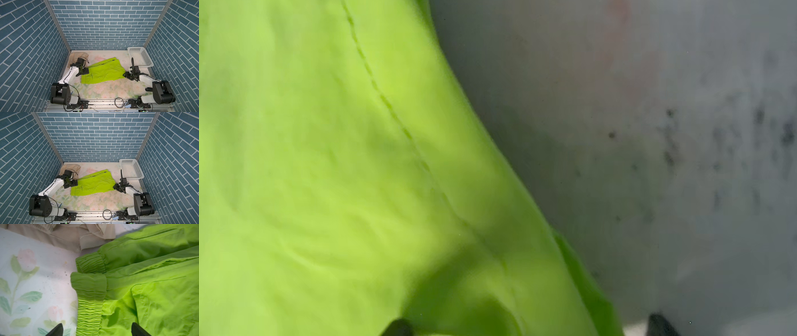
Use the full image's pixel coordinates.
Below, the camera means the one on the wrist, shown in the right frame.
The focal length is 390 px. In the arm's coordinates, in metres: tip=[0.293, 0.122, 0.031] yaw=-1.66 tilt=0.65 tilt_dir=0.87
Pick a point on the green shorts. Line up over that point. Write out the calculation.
Green shorts: pixel (231, 114)
Going straight down, the gripper lands at: (517, 335)
Offset right in the picture ≈ -0.100 m
Offset up in the picture ≈ 0.046 m
Picture right, in the arm's axes = (cos(yaw), sin(yaw)) = (cos(-1.66), sin(-1.66)) = (-0.089, -0.996)
Picture up, in the arm's axes = (-sin(yaw), cos(yaw)) = (0.996, -0.089)
Move = offset right · picture right + offset up · picture up = -0.100 · (-0.089, -0.996) + 0.046 · (0.996, -0.089) = (0.055, 0.096) m
Goal = tip + move = (0.293, 0.122) + (0.055, 0.096) = (0.348, 0.218) m
Length of the move = √(0.055² + 0.096²) = 0.111 m
Lined up before the move (within 0.02 m)? 0.111 ≥ 0.02, so no
